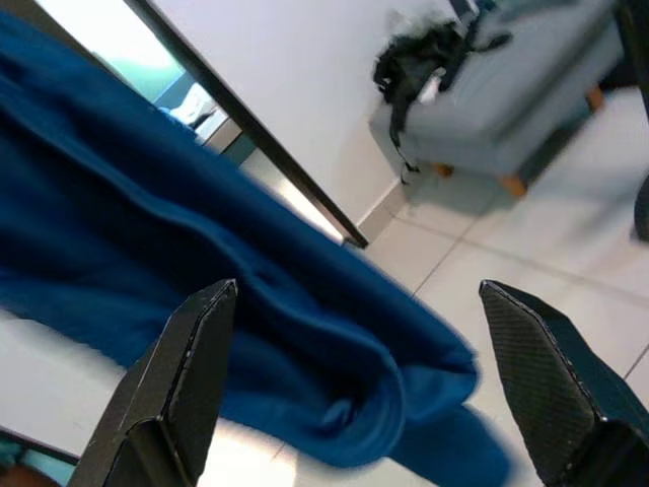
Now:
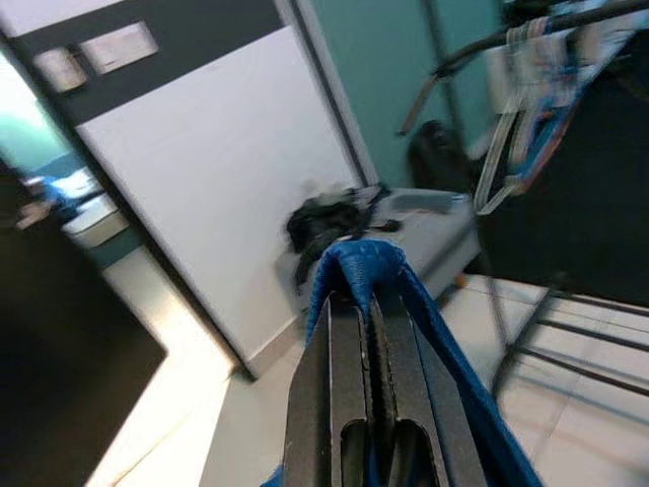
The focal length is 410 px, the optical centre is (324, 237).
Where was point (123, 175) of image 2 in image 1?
[202, 43]
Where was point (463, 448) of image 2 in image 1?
on the gripper
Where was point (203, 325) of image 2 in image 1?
[307, 192]
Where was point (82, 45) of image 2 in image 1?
out of view
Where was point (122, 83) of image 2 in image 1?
out of view
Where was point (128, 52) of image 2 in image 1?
out of view
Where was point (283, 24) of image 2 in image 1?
out of view
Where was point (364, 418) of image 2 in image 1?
on the gripper
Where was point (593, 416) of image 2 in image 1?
out of view
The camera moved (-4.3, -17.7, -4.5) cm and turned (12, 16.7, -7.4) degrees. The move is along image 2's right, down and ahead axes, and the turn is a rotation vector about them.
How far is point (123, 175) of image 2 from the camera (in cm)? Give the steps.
In image 1: (202, 43)
Lens distortion: small
Without the rotation = (202, 43) rotated by (-12, -16.7, 7.4) degrees = (96, 101)
Shift in y = 101 - 175 = -74 px
Pixels from centre = 101 - 237 = -136 px
Depth = (focal length × move down - pixels from centre × move ahead) / shift = (410 × (-17.7) - (-136) × (-4.5)) / (-74) = (-7257 - 612) / (-74) = -7869 / (-74) = 106.3 cm
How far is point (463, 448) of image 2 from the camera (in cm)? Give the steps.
In image 1: it moves with the camera, so can't triangulate
Depth by eye ≈ 6.5 cm
